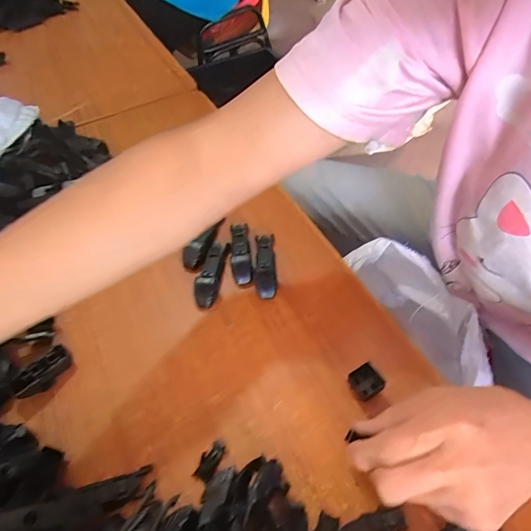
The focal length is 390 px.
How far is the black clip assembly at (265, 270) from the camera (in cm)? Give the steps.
Edges: (262, 235), (267, 299)
Physical size ≈ 5.9 cm
Size in the image = √((267 − 262)² + (299 − 235)²) = 64 px
Depth = focal length × physical size / size in the image = 390 × 5.9 / 64 = 36.0 cm
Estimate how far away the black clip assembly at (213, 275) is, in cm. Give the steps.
Edges: (217, 242), (201, 309)
Physical size ≈ 6.3 cm
Size in the image = √((217 − 201)² + (309 − 242)²) = 69 px
Depth = focal length × physical size / size in the image = 390 × 6.3 / 69 = 35.6 cm
